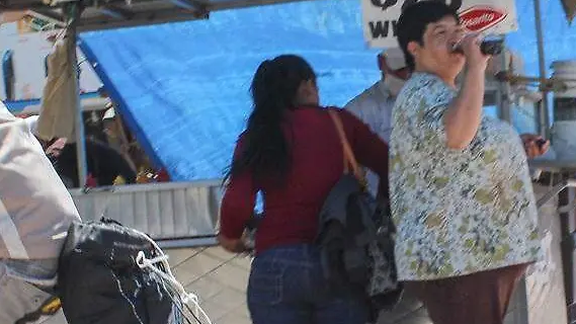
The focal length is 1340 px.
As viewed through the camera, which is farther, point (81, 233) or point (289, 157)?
point (289, 157)

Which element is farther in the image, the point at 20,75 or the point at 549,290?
the point at 20,75

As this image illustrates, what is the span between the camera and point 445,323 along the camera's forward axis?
4.89m

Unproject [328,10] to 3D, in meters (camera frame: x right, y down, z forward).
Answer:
(0.24, -0.88, 7.87)

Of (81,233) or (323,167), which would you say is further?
(323,167)

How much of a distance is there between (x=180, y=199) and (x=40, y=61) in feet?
49.9

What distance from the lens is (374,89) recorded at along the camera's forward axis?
5851mm

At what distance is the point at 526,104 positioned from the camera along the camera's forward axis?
6.55 metres

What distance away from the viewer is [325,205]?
505 cm

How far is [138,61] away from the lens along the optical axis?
7.98 meters

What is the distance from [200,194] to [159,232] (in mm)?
258

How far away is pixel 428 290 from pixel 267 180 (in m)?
0.76

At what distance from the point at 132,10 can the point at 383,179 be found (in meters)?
2.81

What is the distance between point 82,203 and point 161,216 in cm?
39

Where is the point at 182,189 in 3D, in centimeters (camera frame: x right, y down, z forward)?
(-48, 13, 614)

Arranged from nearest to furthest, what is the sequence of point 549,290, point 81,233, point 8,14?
point 81,233
point 549,290
point 8,14

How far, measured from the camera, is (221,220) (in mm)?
5295

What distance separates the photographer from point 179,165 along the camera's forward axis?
302 inches

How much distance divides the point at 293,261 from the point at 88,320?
1.76 m

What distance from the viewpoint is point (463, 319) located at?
4.83m

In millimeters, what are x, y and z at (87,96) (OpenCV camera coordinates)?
(-1490, -484, 9979)

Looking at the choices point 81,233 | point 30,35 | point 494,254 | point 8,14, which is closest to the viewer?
point 81,233

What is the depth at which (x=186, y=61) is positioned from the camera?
26.2 feet
